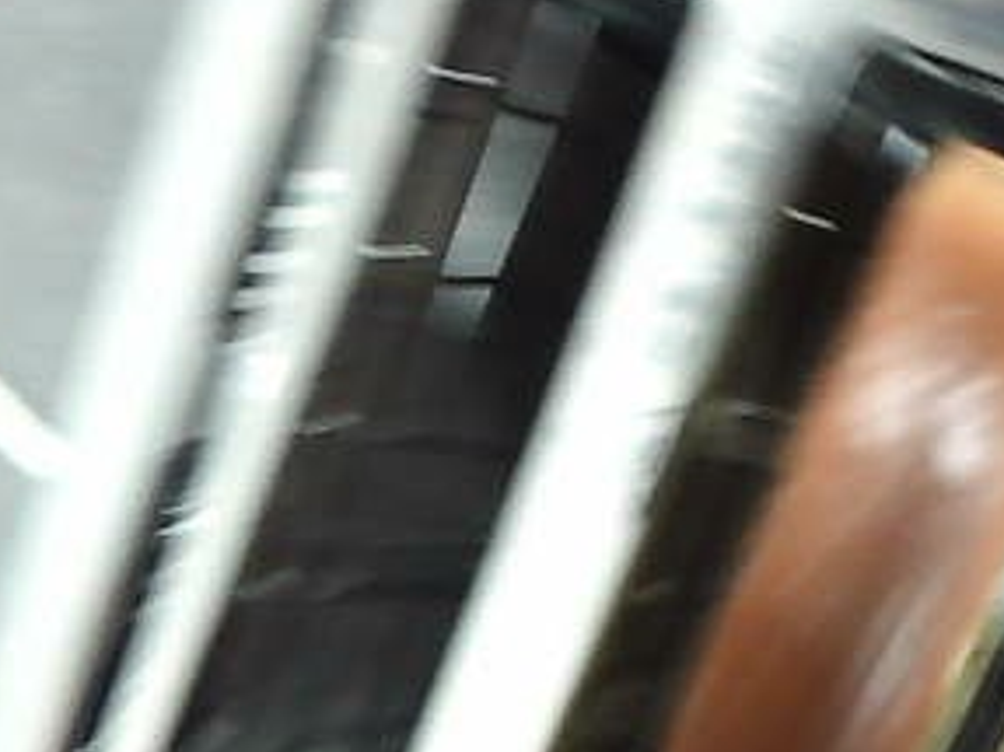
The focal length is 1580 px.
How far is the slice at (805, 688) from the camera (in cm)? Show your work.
Physical size ≈ 2.3 cm
Opposite edges: (700, 642), (940, 748)
Size in the image = √((940 - 700)² + (748 - 642)²) = 262 px
Distance = focal length · physical size / size in the image = 1580 · 2.3 / 262 = 13.9 cm
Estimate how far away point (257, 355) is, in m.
0.216
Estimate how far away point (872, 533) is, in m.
0.136
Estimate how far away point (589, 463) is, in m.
0.191
